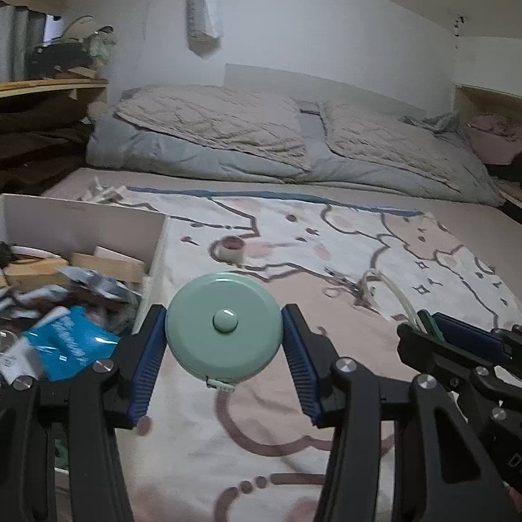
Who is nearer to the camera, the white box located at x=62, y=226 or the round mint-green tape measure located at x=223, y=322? The round mint-green tape measure is closest.
